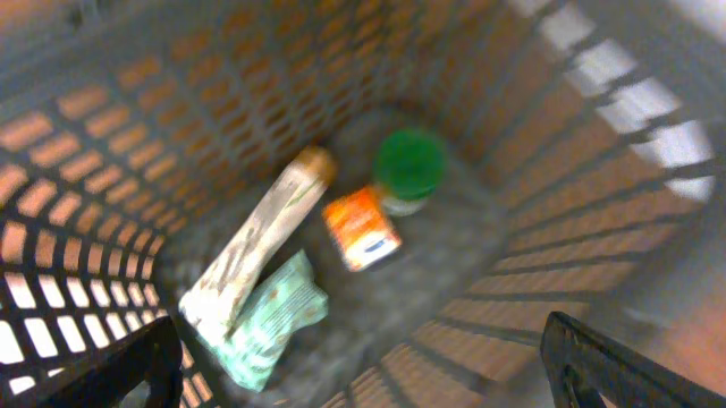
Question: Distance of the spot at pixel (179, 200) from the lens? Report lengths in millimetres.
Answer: 336

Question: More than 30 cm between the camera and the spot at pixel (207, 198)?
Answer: Yep

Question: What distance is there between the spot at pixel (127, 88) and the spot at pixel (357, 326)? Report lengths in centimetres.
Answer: 28.8

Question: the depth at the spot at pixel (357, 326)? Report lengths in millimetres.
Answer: 379

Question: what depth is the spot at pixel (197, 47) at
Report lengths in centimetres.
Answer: 21.1

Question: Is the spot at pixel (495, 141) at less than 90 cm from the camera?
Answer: Yep

